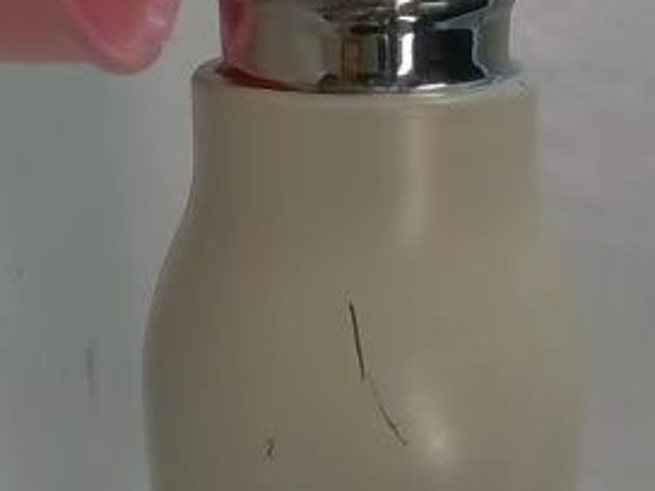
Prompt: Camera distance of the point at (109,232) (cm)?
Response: 34.6 cm

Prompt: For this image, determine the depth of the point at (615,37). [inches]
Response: 21.8 in

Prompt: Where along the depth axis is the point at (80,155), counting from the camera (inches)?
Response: 12.8 in

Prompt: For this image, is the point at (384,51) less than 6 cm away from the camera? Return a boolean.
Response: false

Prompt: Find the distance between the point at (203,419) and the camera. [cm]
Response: 13.2 cm

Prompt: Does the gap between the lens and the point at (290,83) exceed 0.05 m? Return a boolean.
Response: true

